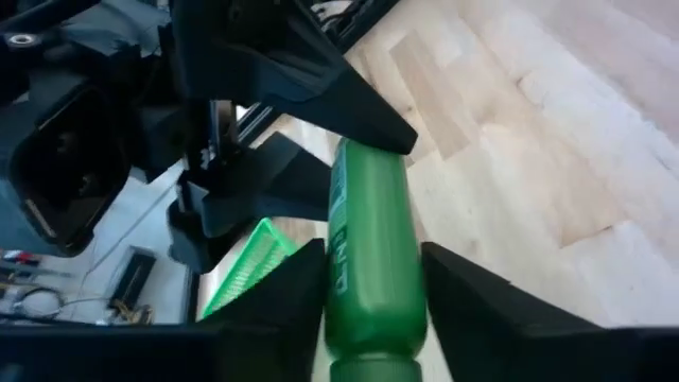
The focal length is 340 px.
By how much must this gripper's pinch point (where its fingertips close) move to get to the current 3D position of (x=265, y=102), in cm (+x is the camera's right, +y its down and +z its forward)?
(-3.6, -5.0, 0.6)

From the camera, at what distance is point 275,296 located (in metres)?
0.069

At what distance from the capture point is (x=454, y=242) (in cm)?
28.8

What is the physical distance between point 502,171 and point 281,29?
0.743 feet

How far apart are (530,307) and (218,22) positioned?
4.24 inches

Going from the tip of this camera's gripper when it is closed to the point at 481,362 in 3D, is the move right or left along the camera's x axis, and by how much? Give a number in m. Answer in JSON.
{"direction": "right", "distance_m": 0.018}

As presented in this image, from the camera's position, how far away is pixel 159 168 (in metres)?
0.140

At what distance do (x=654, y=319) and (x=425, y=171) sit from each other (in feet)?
0.653

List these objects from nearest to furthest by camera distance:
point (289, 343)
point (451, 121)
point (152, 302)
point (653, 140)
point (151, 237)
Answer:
point (289, 343) → point (653, 140) → point (451, 121) → point (152, 302) → point (151, 237)

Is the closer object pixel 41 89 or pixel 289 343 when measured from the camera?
pixel 289 343

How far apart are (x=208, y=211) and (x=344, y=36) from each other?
1.496 ft

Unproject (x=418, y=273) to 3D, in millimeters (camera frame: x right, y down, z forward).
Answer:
(20, 20, 89)

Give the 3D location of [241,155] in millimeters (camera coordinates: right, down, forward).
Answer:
(-49, -19, 167)

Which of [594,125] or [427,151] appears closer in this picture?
[594,125]

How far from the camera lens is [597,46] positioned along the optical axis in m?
0.271

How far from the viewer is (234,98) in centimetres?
11.4

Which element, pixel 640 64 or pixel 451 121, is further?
pixel 451 121

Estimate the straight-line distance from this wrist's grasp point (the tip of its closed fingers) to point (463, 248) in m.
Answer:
0.196

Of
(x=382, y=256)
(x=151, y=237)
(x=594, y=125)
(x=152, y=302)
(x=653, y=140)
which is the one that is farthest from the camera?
(x=151, y=237)

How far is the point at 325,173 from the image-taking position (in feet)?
0.523

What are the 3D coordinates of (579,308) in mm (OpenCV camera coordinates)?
(149, 71, 213)

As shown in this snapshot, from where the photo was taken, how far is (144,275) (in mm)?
3097

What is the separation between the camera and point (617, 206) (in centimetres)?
22.1

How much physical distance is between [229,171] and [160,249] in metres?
3.359

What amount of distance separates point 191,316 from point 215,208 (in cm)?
46.0

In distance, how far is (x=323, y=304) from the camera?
0.293 feet

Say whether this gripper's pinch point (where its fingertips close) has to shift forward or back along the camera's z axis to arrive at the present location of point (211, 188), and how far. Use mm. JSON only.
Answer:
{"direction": "forward", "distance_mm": 41}
